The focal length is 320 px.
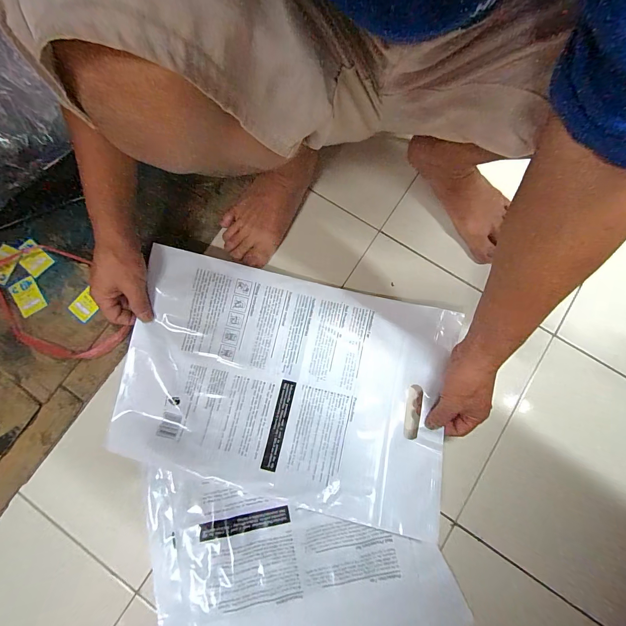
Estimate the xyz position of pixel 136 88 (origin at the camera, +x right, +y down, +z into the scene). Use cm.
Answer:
(-7.9, -10.0, 14.3)

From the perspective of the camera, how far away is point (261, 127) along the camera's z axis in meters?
0.194

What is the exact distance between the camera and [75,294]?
0.488 meters

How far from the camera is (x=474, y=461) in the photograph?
0.626 metres

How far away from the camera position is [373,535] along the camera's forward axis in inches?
16.68

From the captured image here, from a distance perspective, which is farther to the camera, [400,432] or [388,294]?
[388,294]

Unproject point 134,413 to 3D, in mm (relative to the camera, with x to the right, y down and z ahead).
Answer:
(-248, 139, 445)

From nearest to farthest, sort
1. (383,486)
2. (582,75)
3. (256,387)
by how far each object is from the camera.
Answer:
1. (582,75)
2. (383,486)
3. (256,387)

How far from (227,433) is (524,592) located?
55.1cm

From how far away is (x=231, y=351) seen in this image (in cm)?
46.3

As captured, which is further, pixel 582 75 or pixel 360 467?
pixel 360 467

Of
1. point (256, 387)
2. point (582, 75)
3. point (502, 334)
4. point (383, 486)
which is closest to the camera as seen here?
point (582, 75)

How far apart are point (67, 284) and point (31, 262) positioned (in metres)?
0.064

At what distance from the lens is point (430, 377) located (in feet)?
1.460

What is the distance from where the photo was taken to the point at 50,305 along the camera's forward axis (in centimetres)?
48.1

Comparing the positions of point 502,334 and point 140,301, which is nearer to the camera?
point 502,334

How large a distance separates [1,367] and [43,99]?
1.283 ft

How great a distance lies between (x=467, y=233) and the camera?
48.1cm

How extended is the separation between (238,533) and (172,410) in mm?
186

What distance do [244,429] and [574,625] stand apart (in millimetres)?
549

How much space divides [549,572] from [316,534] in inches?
15.57

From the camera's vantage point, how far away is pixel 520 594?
524 millimetres

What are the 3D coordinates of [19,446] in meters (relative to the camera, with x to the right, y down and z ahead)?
(-0.414, 0.189, 0.451)
